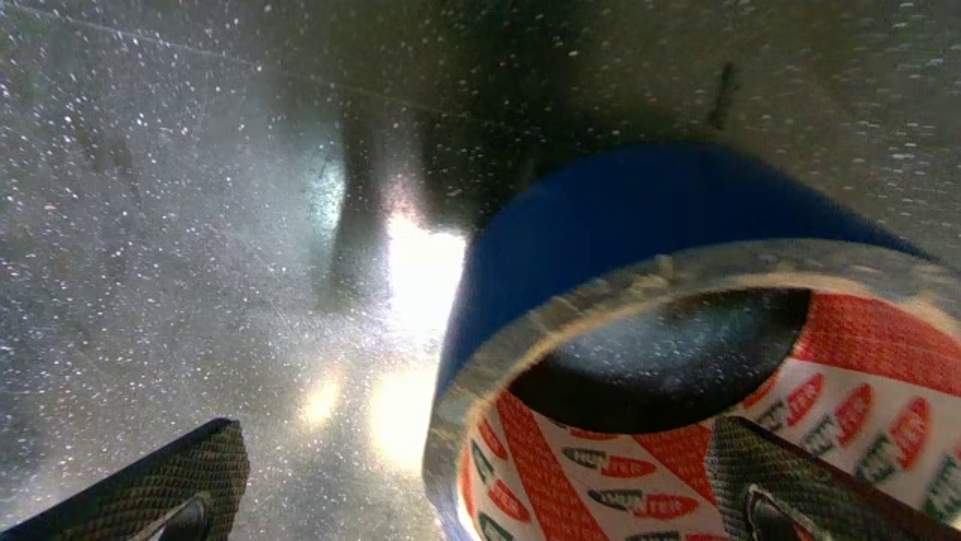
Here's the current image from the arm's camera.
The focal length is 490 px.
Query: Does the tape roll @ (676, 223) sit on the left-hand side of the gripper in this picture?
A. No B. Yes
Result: A
